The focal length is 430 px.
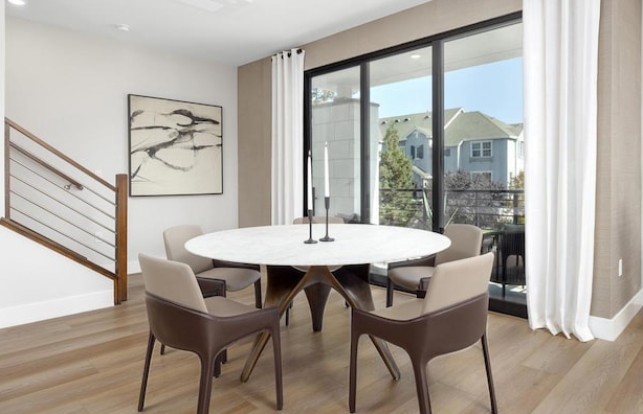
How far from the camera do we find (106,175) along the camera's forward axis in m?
4.79

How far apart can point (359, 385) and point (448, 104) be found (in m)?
2.59

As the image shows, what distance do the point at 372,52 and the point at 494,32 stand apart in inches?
47.1

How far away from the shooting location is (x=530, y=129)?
311 centimetres

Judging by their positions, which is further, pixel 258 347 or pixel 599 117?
pixel 599 117

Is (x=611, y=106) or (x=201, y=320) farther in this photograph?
(x=611, y=106)

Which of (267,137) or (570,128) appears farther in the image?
(267,137)

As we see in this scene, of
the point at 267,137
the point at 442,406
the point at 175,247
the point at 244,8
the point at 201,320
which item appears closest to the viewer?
the point at 201,320

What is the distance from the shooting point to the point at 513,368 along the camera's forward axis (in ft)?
8.06

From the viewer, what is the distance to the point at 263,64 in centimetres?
549

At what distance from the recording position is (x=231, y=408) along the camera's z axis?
6.72 ft

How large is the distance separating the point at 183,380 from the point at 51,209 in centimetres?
300

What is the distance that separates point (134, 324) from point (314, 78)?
3258 mm

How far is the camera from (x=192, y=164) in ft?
17.9

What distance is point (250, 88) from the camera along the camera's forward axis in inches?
225

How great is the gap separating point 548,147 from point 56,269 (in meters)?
3.89

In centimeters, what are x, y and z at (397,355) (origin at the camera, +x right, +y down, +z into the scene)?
(47, 92, 265)

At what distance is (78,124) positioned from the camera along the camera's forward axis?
4551 mm

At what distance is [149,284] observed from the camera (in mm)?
1875

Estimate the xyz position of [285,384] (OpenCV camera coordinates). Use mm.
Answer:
(-191, 941, 2291)

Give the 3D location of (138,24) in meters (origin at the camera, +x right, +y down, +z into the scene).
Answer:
(-1.82, -1.82, 4.31)

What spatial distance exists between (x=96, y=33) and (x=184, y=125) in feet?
4.35

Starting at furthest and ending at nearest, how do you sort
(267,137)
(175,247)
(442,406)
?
(267,137) → (175,247) → (442,406)
